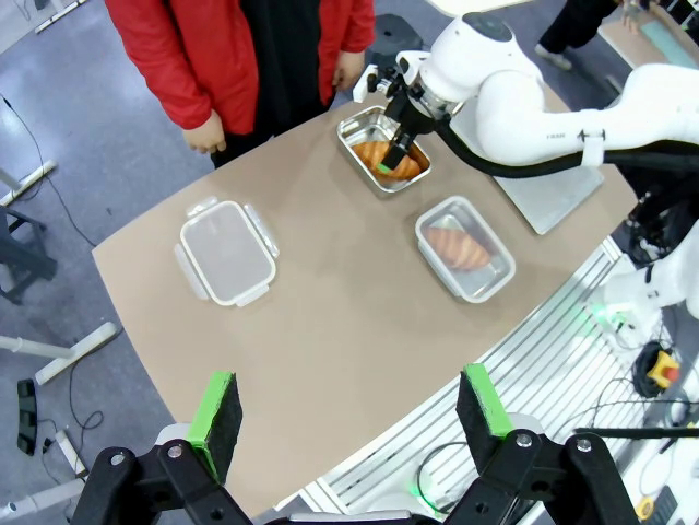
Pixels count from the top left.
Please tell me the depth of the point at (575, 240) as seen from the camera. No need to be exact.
32 in

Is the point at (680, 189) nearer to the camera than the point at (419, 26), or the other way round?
the point at (680, 189)

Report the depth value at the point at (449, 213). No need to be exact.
30 in

